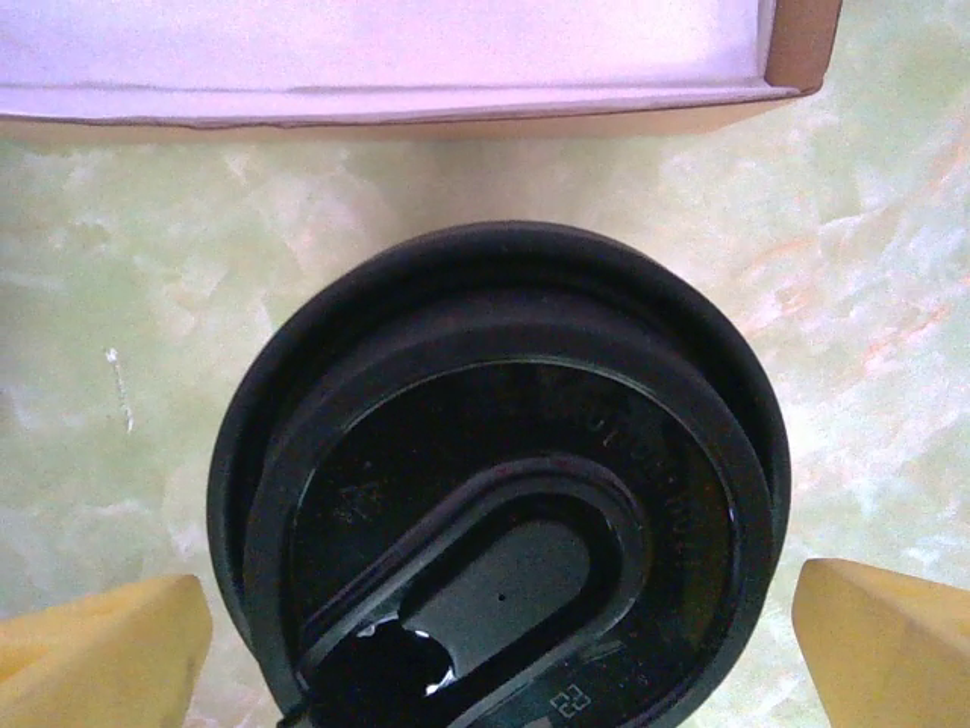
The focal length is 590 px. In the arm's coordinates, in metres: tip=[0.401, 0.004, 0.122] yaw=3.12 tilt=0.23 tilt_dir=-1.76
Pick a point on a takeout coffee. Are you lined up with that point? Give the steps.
Takeout coffee: pixel (500, 501)
Spot straight below the gripper: (500, 596)
Error right in the image ≈ -0.001 m
Error up in the image ≈ 0.024 m
Image right, in the arm's axes = (cos(yaw), sin(yaw)) = (cos(3.12), sin(3.12)) = (-1.000, 0.022)
Image up, in the arm's axes = (-sin(yaw), cos(yaw)) = (-0.022, -1.000)
Move = error right × image right + error up × image up = -0.001 × (-1.000, 0.022) + 0.024 × (-0.022, -1.000) = (0.000, -0.024) m
Goal = tip + move = (0.401, 0.004) + (0.000, -0.024) = (0.401, -0.020) m
Length of the move = √(0.000² + (-0.024)²) = 0.024 m
Lined up (within 0.02 m)? 0.024 ≥ 0.02, so no
